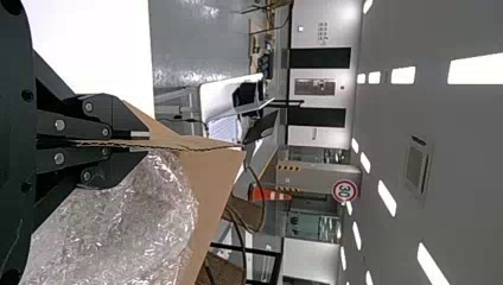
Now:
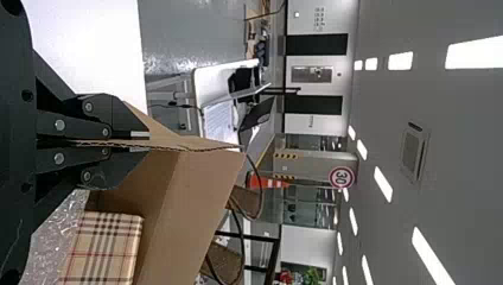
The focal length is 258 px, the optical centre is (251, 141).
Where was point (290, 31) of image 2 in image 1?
[293, 45]
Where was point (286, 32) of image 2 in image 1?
[290, 46]
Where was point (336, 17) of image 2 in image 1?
[339, 31]
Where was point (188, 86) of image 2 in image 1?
[193, 100]
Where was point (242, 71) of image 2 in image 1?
[246, 86]
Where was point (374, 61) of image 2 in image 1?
[377, 75]
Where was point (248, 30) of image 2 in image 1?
[252, 44]
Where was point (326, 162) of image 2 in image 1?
[330, 174]
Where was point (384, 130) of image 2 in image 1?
[388, 143]
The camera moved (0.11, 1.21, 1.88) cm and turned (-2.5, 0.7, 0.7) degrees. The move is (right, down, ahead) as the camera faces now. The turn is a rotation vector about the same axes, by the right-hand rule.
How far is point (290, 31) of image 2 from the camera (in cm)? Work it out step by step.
Same point in image 1: (293, 45)
Lens distortion: small
With the camera's turn undone = (293, 45) rotated by (2.5, -0.7, -0.7) degrees = (289, 32)
Parallax in x = 289 - 290 = -1 px, too small to triangulate
Depth by eye ≈ 937.9 cm
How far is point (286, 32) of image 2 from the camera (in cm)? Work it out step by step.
Same point in image 1: (290, 46)
Lens distortion: small
With the camera's turn undone = (290, 46) rotated by (2.5, -0.7, -0.7) degrees = (286, 33)
Parallax in y = 33 - 32 = 1 px, too small to triangulate
Depth by eye ≈ 941.8 cm
